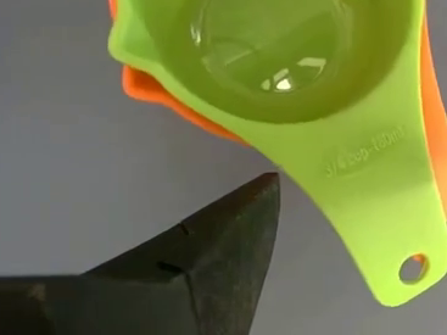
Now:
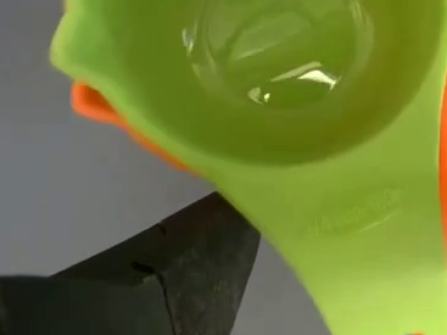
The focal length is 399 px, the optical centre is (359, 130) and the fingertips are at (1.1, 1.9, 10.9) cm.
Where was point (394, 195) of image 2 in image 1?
[391, 136]
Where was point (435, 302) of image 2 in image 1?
[432, 224]
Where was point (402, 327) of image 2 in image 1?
[408, 248]
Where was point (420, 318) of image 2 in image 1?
[421, 240]
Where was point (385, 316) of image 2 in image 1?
[393, 238]
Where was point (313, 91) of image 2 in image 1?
[305, 75]
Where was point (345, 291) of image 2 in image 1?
[359, 218]
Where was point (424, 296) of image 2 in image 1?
[422, 219]
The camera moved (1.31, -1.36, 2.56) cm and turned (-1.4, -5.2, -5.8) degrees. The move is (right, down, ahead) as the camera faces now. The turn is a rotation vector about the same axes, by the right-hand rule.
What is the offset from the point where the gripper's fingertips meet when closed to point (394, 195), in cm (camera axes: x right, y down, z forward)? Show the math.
Match in image 1: (391, 136)
Lens distortion: small
Without the rotation = (391, 136) rotated by (1.4, 5.2, 5.8) degrees = (427, 131)
Disparity in y = 131 - 195 = -64 px
Pixels from centre = 131 - 130 = 1 px
Depth = (focal length × move down - pixels from centre × move ahead) / disparity = (399 × (-1.36) - 1 × 2.56) / (-64) = (-542.64 - 2.56) / (-64) = -545.2 / (-64) = 8.5 cm
Right of the camera = (x - centre x) × depth / focal length = (394 - 359) × 8.5 / 399 = 0.7 cm
Down from the camera = (y - centre y) × depth / focal length = (195 - 130) × 8.5 / 399 = 1.4 cm
From the fingertips = (right, down, depth) - fingertips = (0.7, 1.4, 8.5) - (1.1, 1.9, 10.9) = (-0.4, -0.5, -2.4) cm
Between the fingers? maybe
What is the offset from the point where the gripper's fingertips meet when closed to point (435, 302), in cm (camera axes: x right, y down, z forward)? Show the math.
Match in image 1: (432, 224)
Lens distortion: small
Without the rotation = (432, 224) rotated by (1.4, 5.2, 5.8) degrees = (460, 224)
Disparity in y = 224 - 302 = -78 px
Pixels from centre = 224 - 130 = 94 px
Depth = (focal length × move down - pixels from centre × move ahead) / disparity = (399 × (-1.36) - 94 × 2.56) / (-78) = (-542.64 - 240.64) / (-78) = -783.28 / (-78) = 10.0 cm
Right of the camera = (x - centre x) × depth / focal length = (435 - 359) × 10.0 / 399 = 1.9 cm
Down from the camera = (y - centre y) × depth / focal length = (302 - 130) × 10.0 / 399 = 4.3 cm
From the fingertips = (right, down, depth) - fingertips = (1.9, 4.3, 10.0) - (1.1, 1.9, 10.9) = (0.8, 2.4, -0.9) cm
Between the fingers? no
